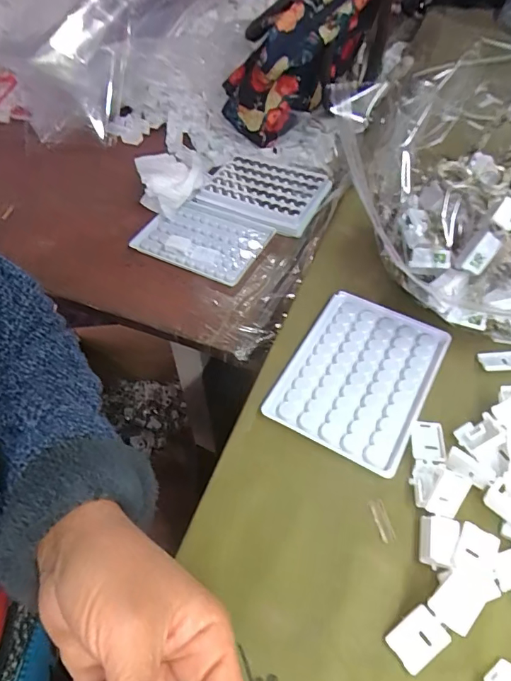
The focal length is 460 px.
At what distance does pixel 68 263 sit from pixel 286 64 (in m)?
0.302

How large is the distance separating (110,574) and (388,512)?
0.162 meters

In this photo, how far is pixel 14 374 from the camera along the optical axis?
0.318 m

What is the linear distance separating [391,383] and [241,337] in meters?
0.143

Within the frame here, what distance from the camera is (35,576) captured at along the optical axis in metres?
0.242

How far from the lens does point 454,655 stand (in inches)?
9.08

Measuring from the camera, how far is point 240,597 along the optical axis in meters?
0.254

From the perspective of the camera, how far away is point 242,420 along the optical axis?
317mm

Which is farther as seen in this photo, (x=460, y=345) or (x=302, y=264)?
(x=302, y=264)

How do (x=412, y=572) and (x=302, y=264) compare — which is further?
(x=302, y=264)

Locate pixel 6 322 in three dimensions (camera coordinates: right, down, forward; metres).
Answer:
(-0.170, -0.012, 0.317)

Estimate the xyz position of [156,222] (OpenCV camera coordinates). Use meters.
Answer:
(-0.109, -0.129, 0.508)

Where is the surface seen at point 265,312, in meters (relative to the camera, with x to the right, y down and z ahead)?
(0.009, -0.026, 0.428)

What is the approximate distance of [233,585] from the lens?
25.8 centimetres

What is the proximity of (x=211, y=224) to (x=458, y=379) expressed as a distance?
0.969 feet

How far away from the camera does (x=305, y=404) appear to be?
0.322 m

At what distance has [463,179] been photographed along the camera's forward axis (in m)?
0.315

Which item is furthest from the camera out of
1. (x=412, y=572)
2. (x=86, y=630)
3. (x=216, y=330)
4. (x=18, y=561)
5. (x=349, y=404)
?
(x=216, y=330)

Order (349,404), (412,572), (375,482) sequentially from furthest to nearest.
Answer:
(349,404), (375,482), (412,572)

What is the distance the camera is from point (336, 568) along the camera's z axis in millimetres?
262

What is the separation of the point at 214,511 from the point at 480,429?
0.178 metres

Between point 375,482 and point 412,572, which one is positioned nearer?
point 412,572

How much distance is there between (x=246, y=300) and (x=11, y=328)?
202 millimetres
